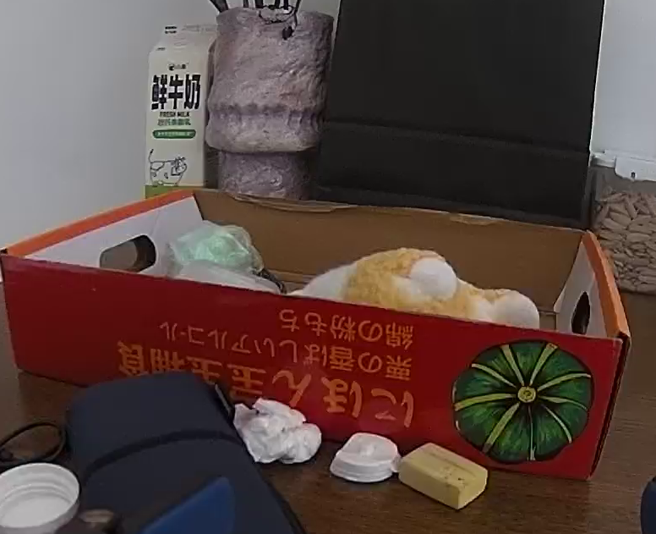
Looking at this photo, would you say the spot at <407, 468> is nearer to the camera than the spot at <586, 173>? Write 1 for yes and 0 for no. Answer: 1
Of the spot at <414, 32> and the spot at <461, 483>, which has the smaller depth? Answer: The spot at <461, 483>, by the look of it.
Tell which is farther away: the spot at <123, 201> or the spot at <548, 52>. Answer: The farther one is the spot at <123, 201>.
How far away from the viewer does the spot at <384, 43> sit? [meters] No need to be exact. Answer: It's 0.56 meters away.
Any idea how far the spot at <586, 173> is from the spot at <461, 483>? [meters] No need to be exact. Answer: Around 0.37 meters, point to point.
